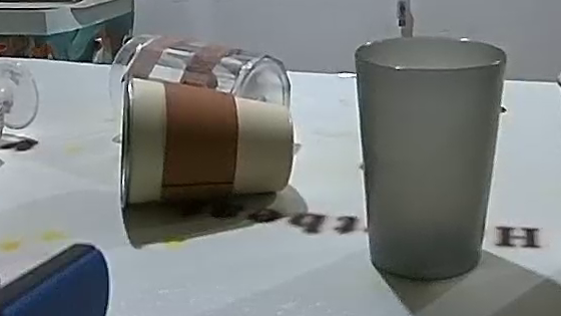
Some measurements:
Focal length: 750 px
line length the grey tumbler @ (x=426, y=95) to the beige metal cup @ (x=191, y=140) = 15 cm.
the beige metal cup @ (x=191, y=140) length = 10 cm.
the grey tumbler @ (x=426, y=95) distance to camera = 34 cm.
the grey tumbler @ (x=426, y=95) aperture needed = 6 cm.
